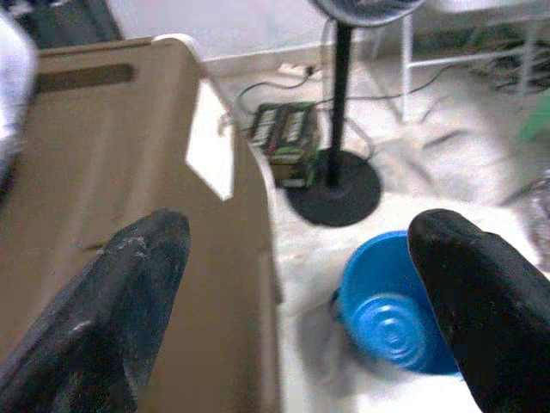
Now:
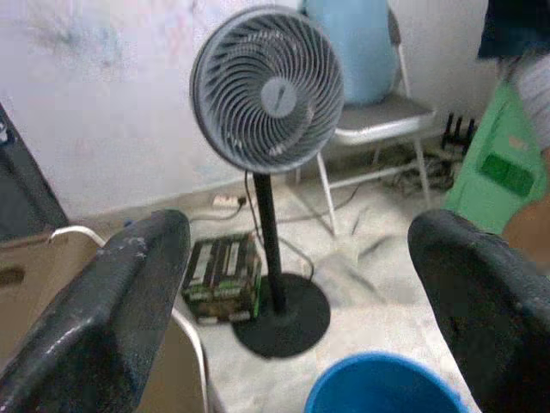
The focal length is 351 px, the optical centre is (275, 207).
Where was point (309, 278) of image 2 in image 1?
[366, 159]
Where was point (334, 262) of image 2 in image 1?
[396, 148]
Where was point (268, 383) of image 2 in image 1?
[311, 244]
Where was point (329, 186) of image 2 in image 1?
[410, 64]
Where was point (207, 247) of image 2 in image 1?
[270, 112]
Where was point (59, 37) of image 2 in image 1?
out of view
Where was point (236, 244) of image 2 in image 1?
[300, 114]
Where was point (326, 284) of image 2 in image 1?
[382, 168]
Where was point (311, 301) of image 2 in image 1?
[365, 181]
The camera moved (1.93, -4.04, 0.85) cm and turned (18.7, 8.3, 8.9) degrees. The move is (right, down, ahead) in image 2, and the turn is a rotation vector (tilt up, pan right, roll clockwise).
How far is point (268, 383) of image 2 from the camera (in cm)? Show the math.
Match in image 1: (311, 244)
Lens distortion: small
With the camera's turn undone = (311, 244) rotated by (-18.7, -8.3, -8.9) degrees = (276, 365)
Parallax in y = 365 - 383 = -18 px
Pixels from centre = 365 - 207 = 158 px
Depth = (focal length * move down - pixels from centre * move ahead) / parallax = (351 * (-4.04) - 158 * 0.85) / (-18) = (-1418.04 - 134.3) / (-18) = -1552.34 / (-18) = 86.2 cm
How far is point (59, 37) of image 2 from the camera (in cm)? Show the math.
Match in image 1: out of view, so can't triangulate
Estimated depth ~ 102.4 cm
